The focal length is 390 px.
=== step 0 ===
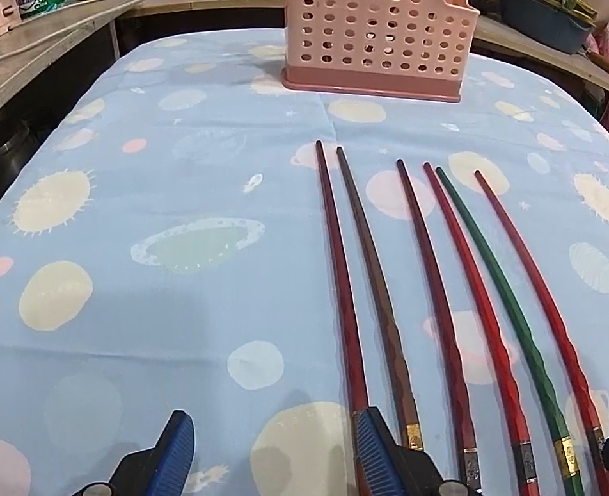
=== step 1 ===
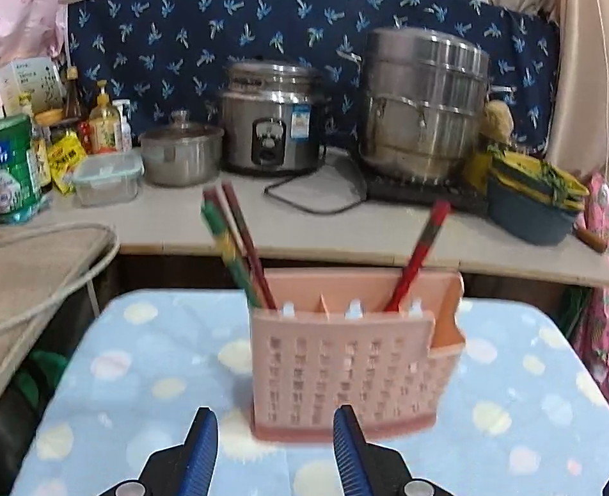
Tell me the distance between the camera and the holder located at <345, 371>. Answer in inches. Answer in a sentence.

It's 11.7 inches away.

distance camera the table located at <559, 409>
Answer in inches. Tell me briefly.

Somewhere near 14.7 inches.

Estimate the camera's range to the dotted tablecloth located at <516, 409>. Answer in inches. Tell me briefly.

Somewhere near 14.7 inches.

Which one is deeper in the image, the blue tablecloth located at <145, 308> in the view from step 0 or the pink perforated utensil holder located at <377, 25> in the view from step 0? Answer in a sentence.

The pink perforated utensil holder lies farther out.

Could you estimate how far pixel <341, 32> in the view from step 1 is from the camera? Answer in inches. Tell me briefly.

About 38.0 inches.

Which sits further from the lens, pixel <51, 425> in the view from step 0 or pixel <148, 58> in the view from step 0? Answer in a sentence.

Pixel <148, 58> in the view from step 0 is further away.

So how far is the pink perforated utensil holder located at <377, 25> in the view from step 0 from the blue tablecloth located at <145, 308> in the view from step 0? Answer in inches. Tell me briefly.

12.1 inches or so.

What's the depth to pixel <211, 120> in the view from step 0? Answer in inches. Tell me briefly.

12.3 inches or so.

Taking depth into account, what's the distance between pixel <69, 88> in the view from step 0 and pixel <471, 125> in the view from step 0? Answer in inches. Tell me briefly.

Approximately 23.0 inches.

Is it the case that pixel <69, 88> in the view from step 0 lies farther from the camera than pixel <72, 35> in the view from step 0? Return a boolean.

true

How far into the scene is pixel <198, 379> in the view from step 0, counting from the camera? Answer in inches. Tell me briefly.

Around 6.3 inches.

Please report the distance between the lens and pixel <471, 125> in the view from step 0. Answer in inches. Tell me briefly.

Looks like 13.4 inches.

